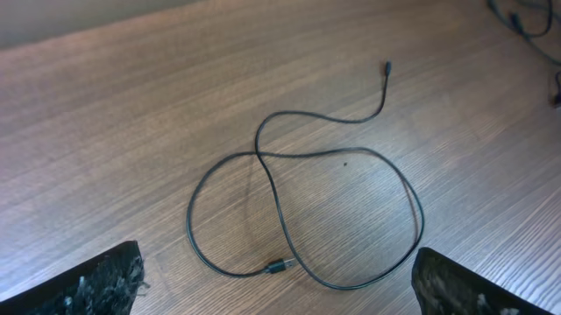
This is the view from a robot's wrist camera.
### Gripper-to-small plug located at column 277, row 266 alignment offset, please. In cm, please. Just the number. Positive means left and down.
[+0.3, +16.2]

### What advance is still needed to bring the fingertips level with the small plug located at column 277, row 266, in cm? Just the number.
14.8

